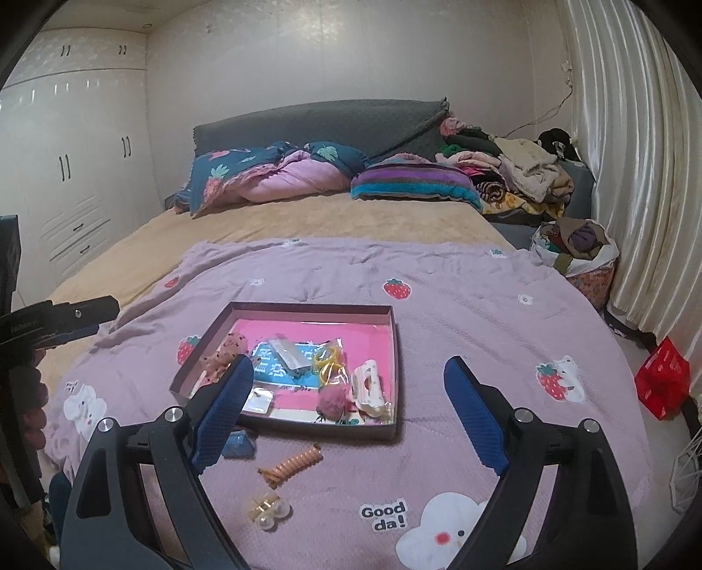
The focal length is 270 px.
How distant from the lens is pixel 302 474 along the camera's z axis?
0.804 ft

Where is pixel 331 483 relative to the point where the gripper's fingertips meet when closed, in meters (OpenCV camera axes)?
(-0.019, 0.174, 0.106)

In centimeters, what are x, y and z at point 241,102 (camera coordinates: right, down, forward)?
(-95.2, -165.0, 183.8)

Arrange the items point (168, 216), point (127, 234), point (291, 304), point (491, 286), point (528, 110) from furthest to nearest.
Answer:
point (127, 234) → point (528, 110) → point (168, 216) → point (491, 286) → point (291, 304)

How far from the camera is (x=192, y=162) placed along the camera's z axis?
2.120 meters

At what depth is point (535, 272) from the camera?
1.835ft

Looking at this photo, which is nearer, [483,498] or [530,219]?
[483,498]

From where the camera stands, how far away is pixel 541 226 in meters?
1.342

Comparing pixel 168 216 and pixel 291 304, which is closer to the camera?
pixel 291 304

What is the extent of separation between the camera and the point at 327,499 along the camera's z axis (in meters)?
0.219

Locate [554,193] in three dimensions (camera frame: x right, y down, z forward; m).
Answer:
(1.302, -0.604, 1.259)

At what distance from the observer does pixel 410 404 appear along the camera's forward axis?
0.315 m

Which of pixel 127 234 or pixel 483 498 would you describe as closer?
pixel 483 498

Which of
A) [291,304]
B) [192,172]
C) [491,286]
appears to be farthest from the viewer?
[192,172]

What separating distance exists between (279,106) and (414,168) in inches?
58.91

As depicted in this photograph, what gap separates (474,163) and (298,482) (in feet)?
5.628

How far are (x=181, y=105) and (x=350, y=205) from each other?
2271mm

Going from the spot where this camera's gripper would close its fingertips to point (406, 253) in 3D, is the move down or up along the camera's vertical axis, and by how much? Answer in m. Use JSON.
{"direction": "up", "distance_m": 0.127}

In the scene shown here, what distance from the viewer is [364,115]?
1.762 metres

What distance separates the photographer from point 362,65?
1641mm

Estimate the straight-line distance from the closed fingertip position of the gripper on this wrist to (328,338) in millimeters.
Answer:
314

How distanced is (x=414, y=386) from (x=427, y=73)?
2336 millimetres

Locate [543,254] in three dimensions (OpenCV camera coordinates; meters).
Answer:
(1.078, -0.187, 1.197)

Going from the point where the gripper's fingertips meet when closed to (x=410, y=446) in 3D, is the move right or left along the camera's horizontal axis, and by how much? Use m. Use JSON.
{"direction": "right", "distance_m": 0.070}

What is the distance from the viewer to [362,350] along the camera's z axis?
0.412 metres

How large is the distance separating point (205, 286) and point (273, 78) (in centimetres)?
215.0

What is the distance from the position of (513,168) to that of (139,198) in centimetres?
326.2
